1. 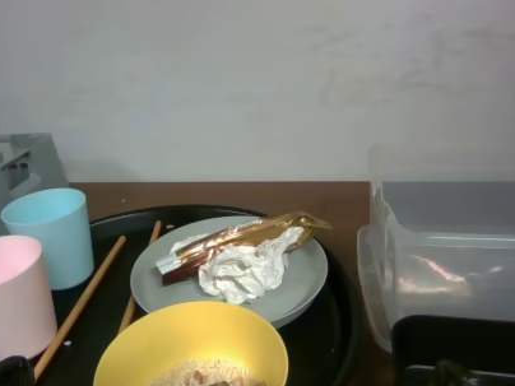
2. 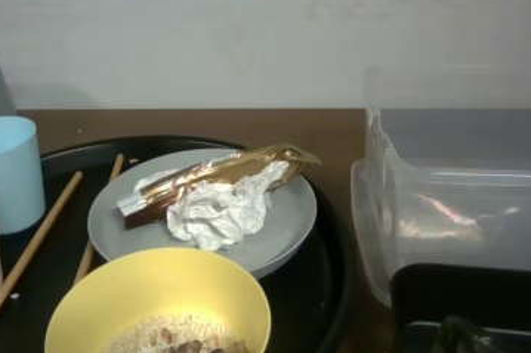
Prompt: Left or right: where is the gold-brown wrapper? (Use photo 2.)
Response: left

